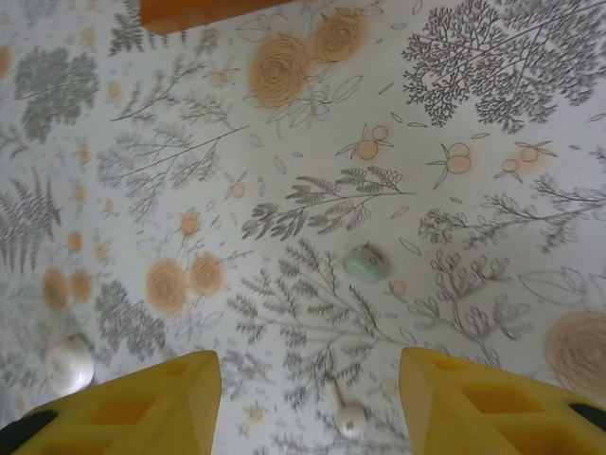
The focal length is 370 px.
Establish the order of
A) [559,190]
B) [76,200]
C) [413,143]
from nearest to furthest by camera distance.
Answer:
[559,190] → [413,143] → [76,200]

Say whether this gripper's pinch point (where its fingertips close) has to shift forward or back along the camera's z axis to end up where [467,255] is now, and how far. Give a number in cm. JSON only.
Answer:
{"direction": "forward", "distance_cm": 8.8}

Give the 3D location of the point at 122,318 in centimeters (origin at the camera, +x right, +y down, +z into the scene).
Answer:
(-15.0, 7.4, 30.1)

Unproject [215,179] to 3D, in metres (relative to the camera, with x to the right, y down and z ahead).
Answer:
(-0.061, -0.032, 0.252)

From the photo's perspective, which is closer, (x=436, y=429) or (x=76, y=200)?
(x=436, y=429)

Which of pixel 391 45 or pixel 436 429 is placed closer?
pixel 436 429

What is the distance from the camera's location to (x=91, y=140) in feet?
1.023

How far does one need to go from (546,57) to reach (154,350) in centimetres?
30.8

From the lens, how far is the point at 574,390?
163 mm

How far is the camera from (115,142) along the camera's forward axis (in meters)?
0.298

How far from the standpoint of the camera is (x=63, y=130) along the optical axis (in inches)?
12.98

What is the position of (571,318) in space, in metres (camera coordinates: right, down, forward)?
(0.118, 0.040, 0.163)

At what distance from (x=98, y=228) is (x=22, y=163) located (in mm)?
133

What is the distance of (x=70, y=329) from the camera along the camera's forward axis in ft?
1.099

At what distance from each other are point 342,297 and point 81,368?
24.1 cm

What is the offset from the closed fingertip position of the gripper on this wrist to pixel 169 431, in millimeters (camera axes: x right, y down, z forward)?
(-24, -1, -31)

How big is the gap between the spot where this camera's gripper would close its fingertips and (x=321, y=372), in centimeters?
13.7

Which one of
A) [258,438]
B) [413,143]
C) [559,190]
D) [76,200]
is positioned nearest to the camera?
[559,190]

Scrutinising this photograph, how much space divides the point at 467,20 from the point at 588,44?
0.172 ft

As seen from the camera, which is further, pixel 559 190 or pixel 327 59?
pixel 327 59

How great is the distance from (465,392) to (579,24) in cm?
17.2

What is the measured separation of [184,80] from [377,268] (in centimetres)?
18.9

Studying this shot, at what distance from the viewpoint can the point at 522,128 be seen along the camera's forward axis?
169mm

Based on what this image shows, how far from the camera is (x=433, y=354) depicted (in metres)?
0.085

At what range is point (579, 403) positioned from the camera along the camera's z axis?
0.208 feet

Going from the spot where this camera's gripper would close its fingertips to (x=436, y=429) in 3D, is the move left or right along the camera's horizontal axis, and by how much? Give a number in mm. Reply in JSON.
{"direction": "right", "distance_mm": 24}

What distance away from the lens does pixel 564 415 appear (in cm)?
6.0
